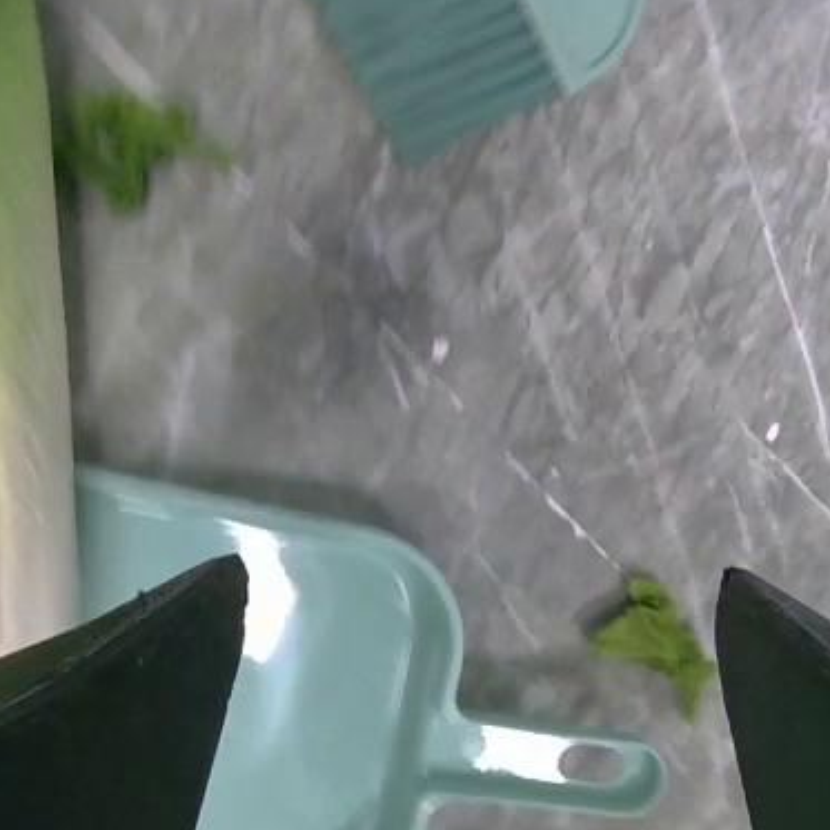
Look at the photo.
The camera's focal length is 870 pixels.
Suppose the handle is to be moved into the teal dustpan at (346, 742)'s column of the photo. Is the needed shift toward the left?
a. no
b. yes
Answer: b
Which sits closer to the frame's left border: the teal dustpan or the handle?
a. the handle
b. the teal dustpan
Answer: b
